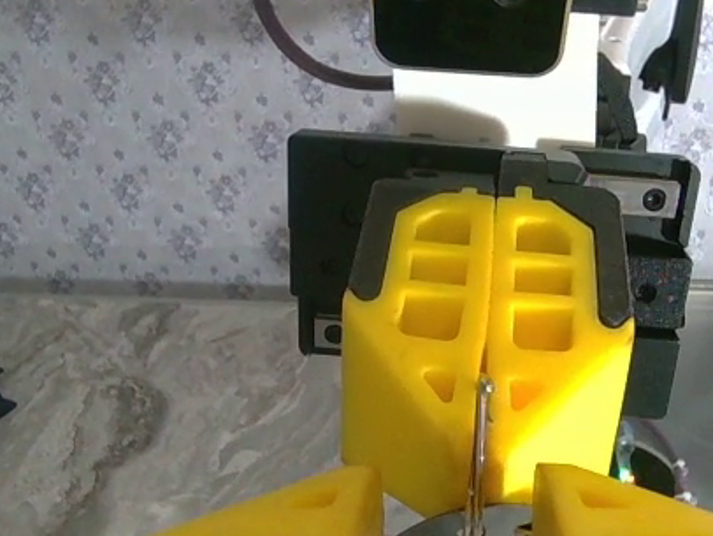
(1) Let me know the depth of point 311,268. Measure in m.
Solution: 0.179
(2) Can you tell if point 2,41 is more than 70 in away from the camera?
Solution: no
